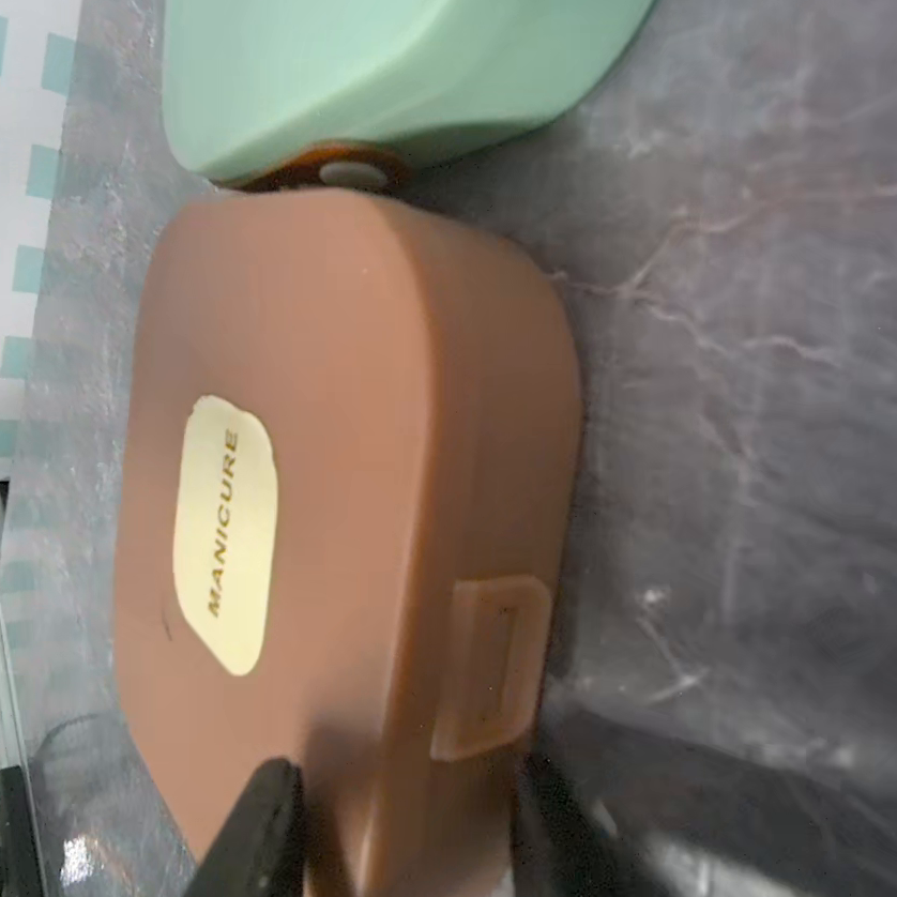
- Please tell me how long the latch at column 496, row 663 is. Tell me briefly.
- Approximately 22 millimeters.
